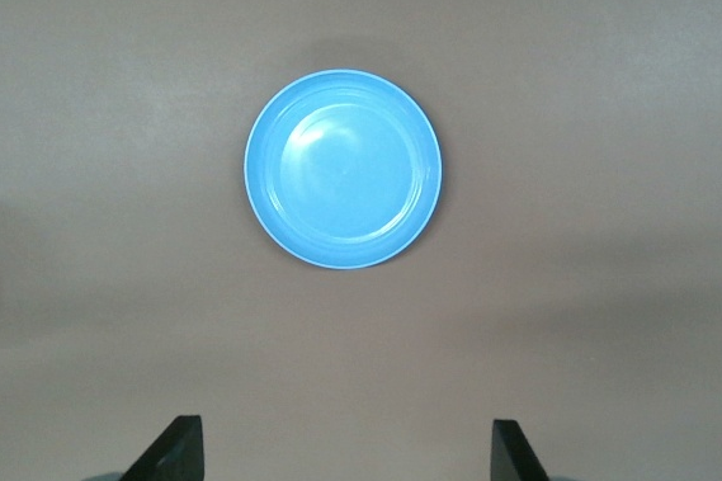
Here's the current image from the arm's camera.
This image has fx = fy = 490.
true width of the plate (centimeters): 20.1
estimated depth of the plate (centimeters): 51.0
